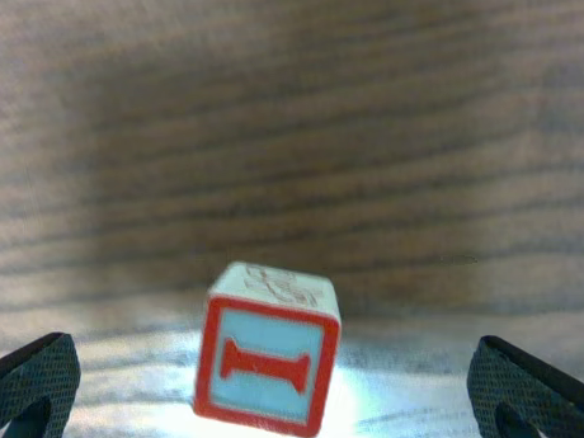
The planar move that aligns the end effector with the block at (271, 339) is 0.00m right and 0.01m up.
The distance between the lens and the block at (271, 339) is 0.09m.
